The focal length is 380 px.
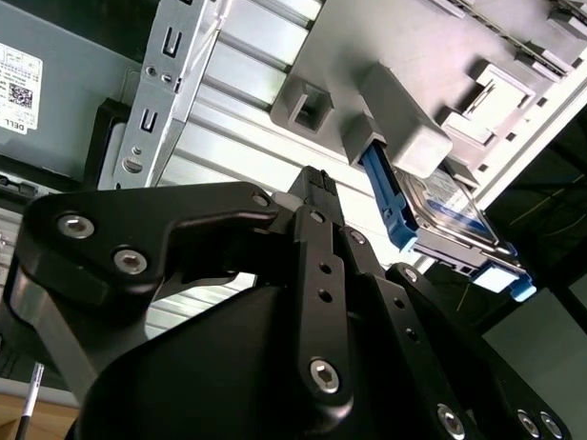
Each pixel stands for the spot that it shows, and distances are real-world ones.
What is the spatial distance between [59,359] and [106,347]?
1.1 cm

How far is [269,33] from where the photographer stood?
12.21 inches

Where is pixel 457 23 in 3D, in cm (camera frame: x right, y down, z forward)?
(13.5, -16.1, 30.5)

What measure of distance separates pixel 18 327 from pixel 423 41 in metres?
0.34

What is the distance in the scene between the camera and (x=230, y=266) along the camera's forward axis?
0.11 m

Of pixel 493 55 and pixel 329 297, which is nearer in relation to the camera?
pixel 329 297

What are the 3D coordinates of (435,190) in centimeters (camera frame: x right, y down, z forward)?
(11.4, -2.3, 30.0)

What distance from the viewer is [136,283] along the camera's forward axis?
6.8 cm

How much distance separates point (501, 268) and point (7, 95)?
312 mm

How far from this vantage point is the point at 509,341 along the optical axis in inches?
68.14

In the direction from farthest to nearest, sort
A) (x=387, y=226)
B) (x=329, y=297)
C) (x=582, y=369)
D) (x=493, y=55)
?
(x=582, y=369)
(x=493, y=55)
(x=387, y=226)
(x=329, y=297)

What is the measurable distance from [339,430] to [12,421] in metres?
1.16

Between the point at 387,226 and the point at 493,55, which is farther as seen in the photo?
the point at 493,55

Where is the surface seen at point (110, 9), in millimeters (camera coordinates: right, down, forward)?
(-134, -154, 271)

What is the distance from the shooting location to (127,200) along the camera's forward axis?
8.6cm

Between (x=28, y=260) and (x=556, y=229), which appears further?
(x=556, y=229)

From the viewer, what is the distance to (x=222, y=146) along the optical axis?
37.0 centimetres

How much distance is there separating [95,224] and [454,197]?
0.29m

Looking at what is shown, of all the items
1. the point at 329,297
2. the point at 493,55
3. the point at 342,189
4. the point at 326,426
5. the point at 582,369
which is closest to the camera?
the point at 326,426

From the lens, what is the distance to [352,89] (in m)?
0.34

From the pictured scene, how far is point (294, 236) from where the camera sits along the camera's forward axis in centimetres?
11.0

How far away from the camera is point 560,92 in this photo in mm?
350

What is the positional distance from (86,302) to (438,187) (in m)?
0.29
